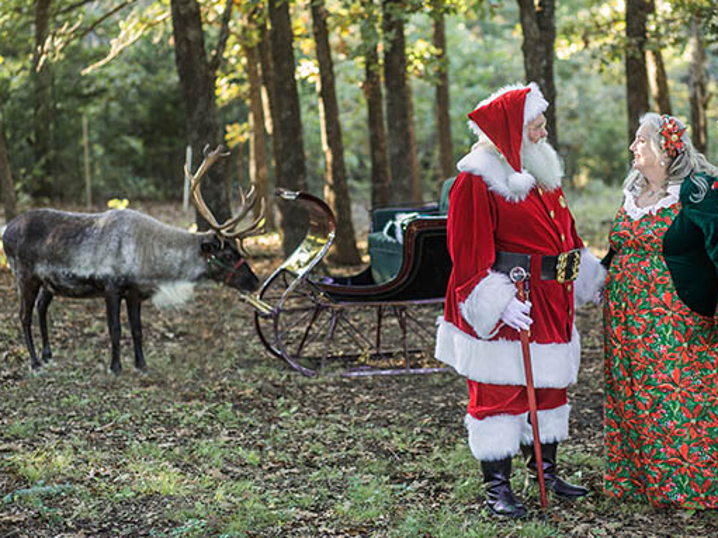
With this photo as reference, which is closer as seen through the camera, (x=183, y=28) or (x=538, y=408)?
(x=538, y=408)

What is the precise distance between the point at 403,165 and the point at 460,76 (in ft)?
55.7

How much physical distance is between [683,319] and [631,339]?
0.91 ft

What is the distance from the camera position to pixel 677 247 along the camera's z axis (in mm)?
4692

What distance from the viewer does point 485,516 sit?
4855mm

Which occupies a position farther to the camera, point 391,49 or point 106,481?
point 391,49

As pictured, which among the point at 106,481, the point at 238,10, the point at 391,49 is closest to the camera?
the point at 106,481

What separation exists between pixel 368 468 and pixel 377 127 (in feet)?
32.2

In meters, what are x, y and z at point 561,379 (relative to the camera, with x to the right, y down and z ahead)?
(1.03, 0.57, 4.79)

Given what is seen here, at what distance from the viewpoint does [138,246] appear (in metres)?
8.10

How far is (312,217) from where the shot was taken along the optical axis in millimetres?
8629

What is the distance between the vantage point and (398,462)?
598cm

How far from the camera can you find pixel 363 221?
2408 cm

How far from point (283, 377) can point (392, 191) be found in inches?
253

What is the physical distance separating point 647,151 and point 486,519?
2.06 m

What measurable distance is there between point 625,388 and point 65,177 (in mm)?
19222

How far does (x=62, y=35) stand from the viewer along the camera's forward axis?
49.0 ft

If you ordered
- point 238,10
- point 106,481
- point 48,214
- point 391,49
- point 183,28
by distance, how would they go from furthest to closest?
point 238,10
point 391,49
point 183,28
point 48,214
point 106,481

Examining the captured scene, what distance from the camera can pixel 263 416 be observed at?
7.07 metres

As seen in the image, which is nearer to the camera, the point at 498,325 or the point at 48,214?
the point at 498,325

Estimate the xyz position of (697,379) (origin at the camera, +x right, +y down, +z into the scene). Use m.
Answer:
(1.69, 0.56, 4.69)

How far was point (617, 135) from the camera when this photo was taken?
1260 inches

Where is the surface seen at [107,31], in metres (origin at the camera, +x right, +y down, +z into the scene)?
(-5.63, -5.32, 21.29)
